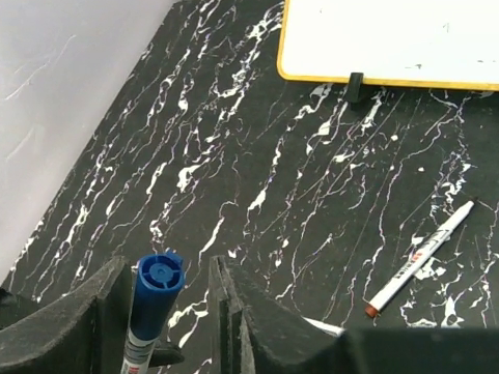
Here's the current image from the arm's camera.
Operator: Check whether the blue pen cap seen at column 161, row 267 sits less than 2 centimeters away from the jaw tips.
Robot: No.
